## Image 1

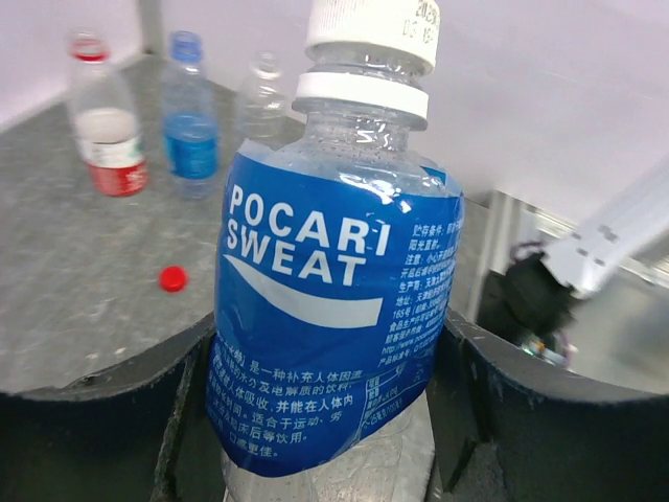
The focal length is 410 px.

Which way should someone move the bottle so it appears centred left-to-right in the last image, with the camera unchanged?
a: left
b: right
b: right

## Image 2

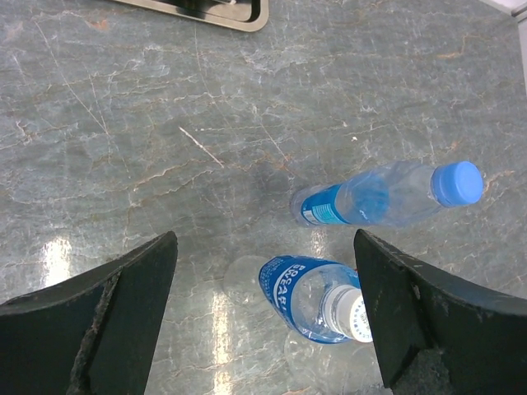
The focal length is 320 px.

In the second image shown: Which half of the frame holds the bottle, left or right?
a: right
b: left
a: right

